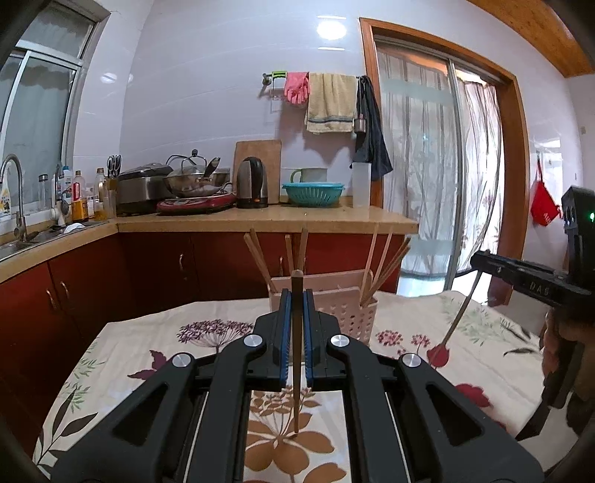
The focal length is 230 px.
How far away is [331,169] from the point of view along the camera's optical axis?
3.887 ft

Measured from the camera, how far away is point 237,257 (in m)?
0.725

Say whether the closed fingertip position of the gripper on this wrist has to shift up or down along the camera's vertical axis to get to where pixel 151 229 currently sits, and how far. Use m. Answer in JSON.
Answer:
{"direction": "up", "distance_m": 0.072}

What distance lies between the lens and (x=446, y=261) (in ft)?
4.777

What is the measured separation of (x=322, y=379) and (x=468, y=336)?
1.659ft

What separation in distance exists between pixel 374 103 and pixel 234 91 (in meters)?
0.787

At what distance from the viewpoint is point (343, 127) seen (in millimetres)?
1060

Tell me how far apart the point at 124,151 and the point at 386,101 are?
6.062 ft

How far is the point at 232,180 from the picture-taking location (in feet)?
3.888

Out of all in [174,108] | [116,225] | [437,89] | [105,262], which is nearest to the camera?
[105,262]

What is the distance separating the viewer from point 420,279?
5.032ft

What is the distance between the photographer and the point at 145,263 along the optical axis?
74.6 centimetres

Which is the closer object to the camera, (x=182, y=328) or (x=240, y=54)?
(x=182, y=328)

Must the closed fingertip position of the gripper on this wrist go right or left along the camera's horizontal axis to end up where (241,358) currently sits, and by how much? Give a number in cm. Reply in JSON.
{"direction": "left", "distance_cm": 1.9}

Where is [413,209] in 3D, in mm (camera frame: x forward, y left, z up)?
(1444, -807, 210)

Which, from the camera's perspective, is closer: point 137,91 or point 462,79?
point 137,91

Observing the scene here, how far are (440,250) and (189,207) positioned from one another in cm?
160.9

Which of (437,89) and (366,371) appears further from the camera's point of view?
(437,89)

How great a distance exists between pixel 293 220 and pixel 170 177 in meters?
0.570

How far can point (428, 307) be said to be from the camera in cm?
50.9

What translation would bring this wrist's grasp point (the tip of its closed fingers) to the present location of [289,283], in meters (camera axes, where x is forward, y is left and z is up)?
(0.238, 0.013, -0.036)

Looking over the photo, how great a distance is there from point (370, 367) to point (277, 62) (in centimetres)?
145.6

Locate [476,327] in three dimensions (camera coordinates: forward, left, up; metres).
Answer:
(0.389, -0.424, -0.208)

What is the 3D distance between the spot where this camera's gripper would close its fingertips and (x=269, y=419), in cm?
23.8

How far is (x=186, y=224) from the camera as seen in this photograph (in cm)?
69.3

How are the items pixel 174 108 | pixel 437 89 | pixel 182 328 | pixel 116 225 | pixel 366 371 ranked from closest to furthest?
1. pixel 366 371
2. pixel 182 328
3. pixel 116 225
4. pixel 174 108
5. pixel 437 89

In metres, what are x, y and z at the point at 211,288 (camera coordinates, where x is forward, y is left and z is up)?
(0.756, 0.304, -0.171)
